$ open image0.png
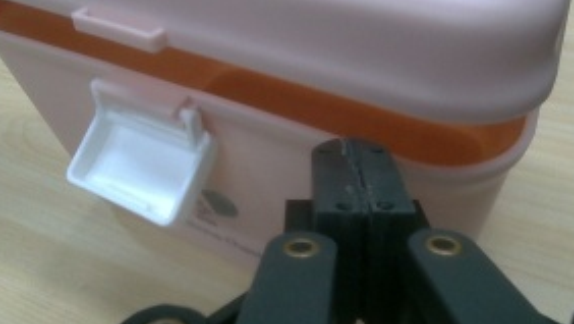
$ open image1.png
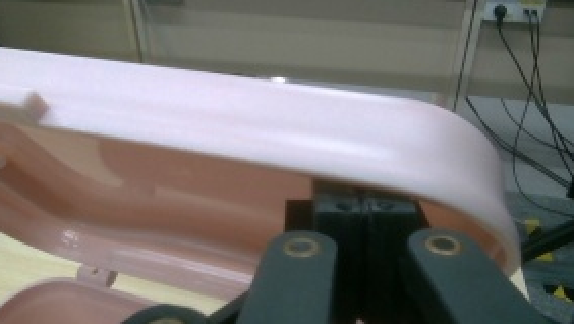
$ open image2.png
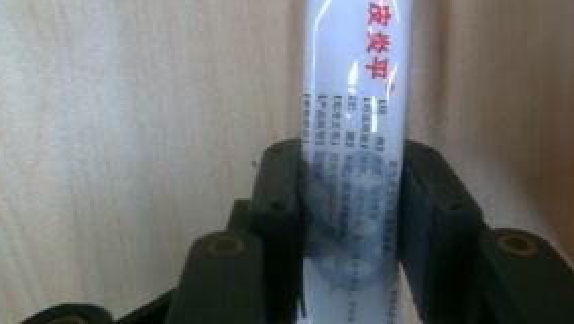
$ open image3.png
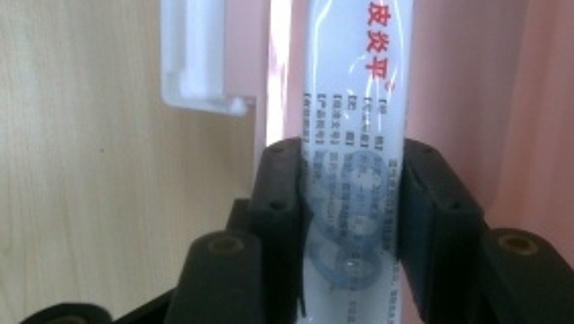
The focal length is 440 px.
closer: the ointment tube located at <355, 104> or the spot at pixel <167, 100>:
The ointment tube located at <355, 104>.
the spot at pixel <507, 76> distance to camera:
25.2 cm.
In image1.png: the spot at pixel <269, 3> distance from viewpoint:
152.2 cm.
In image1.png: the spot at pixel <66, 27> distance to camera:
173.1 cm.
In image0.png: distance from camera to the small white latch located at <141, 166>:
15.0 cm.
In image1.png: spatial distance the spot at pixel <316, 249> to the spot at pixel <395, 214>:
1.7 cm.
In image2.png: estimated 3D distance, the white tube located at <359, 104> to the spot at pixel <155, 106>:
6.0 cm.
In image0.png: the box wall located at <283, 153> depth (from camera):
12.4 cm.
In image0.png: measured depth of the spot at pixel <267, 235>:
18.8 cm.
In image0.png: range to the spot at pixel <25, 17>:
18.1 cm.
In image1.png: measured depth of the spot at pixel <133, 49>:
171.5 cm.
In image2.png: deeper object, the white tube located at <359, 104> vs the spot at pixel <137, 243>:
The spot at pixel <137, 243>.
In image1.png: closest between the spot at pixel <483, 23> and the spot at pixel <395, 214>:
The spot at pixel <395, 214>.
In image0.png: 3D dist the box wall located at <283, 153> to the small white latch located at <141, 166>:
5.4 cm.
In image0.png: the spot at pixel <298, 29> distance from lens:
8.2 cm.
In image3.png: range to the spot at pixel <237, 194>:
26.1 cm.
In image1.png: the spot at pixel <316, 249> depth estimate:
7.0 cm.
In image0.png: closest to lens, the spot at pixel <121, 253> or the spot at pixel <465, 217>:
The spot at pixel <465, 217>.
